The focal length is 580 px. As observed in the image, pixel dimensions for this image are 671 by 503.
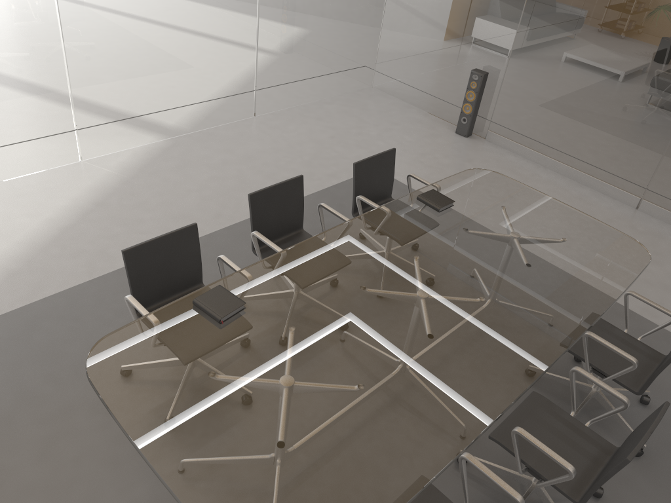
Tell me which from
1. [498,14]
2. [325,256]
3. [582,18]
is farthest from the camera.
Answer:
[498,14]

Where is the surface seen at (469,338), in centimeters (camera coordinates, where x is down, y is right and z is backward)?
(40, 62, -269)

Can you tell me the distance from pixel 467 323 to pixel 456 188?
1326mm

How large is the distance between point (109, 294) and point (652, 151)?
4681 millimetres

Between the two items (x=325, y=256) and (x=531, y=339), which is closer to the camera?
(x=531, y=339)

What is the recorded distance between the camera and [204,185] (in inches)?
193

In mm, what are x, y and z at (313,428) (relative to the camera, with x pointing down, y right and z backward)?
(667, -83, -2186)

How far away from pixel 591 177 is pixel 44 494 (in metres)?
5.21

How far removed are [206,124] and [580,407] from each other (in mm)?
4217

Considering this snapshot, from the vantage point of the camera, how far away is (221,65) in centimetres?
553

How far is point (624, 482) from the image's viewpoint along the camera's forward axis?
301cm

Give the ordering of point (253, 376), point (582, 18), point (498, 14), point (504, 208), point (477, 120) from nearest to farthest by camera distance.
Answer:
point (253, 376) < point (504, 208) < point (582, 18) < point (498, 14) < point (477, 120)

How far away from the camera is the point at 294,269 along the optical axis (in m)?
2.95

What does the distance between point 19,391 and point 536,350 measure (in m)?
2.61

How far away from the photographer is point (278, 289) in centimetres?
281

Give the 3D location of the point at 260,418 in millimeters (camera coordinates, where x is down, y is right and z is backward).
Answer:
(630, -284, -2197)

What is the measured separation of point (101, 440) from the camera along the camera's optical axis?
9.34ft

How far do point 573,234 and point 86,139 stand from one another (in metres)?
3.91

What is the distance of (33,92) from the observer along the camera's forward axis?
4.43 m

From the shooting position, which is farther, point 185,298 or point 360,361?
point 185,298

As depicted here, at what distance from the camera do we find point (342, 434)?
218 cm

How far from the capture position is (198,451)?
2051 millimetres

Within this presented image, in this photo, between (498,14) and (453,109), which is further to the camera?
(453,109)
